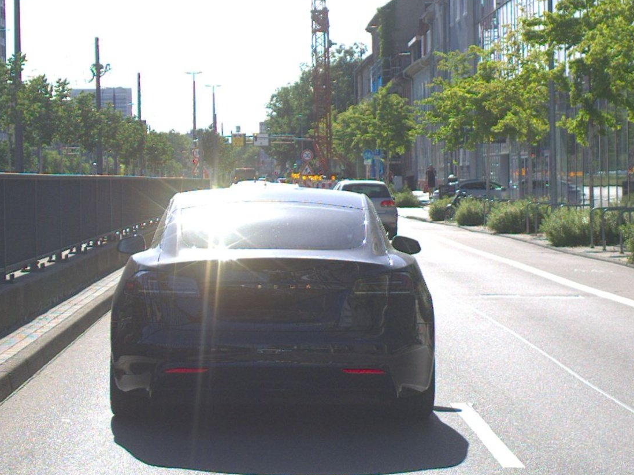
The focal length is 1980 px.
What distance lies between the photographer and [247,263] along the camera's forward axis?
11.1 metres

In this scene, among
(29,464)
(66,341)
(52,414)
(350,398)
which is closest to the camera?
(29,464)

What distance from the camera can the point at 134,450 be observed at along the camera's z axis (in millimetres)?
10720

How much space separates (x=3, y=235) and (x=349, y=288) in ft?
22.1

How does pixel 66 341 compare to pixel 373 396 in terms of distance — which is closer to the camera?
pixel 373 396

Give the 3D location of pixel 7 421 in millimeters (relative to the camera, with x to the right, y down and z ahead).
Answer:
(-1855, 1099, 11872)

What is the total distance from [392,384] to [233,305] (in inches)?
38.5

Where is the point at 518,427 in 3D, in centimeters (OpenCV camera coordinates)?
(121, 113, 1191)

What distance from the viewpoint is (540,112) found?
2141 inches

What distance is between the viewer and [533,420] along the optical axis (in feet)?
40.4

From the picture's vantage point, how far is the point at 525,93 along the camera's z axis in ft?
177

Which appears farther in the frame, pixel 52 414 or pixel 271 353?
pixel 52 414

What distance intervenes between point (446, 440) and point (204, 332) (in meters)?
1.56

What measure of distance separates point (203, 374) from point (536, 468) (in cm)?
199

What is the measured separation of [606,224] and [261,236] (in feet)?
111

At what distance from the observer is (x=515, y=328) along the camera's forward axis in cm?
1940

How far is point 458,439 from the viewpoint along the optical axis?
11444 mm

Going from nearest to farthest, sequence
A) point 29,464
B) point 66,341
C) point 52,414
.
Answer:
1. point 29,464
2. point 52,414
3. point 66,341

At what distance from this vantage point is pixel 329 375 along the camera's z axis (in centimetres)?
1096

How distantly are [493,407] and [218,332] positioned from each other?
2.85m

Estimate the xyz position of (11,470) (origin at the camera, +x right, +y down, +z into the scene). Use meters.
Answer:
(-1.53, 1.16, 9.91)

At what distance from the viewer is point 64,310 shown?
762 inches
